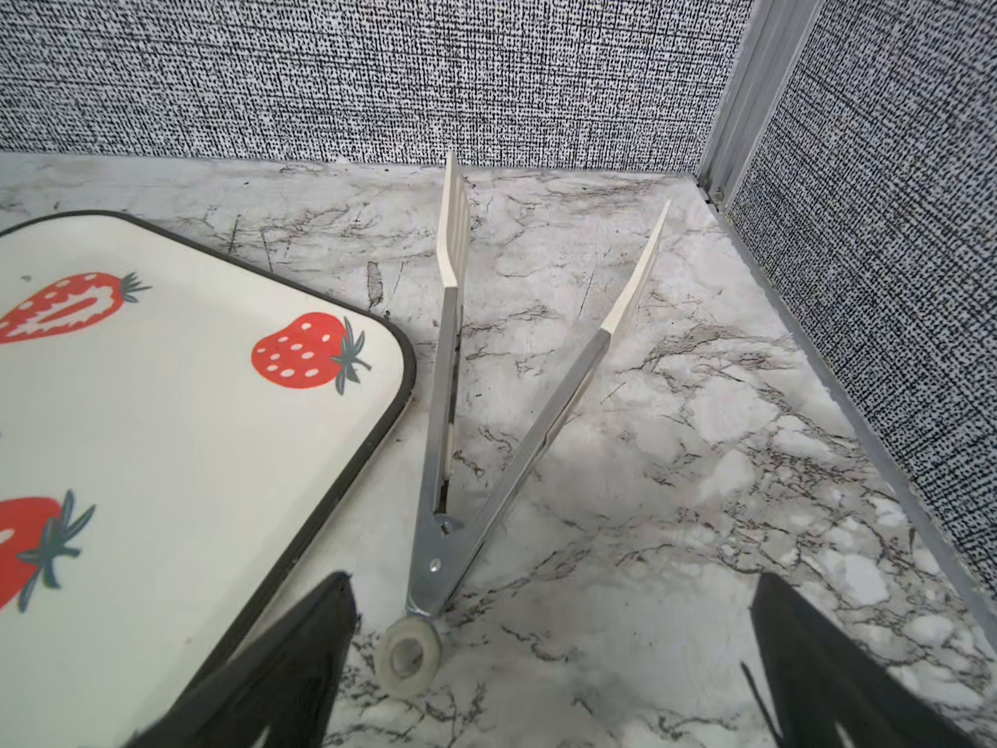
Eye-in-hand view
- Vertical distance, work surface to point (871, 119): 3.8 inches
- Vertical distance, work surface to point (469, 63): 2.6 inches
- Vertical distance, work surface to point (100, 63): 1.8 inches
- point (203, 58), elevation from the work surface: 2.1 inches
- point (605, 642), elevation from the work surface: 0.0 inches
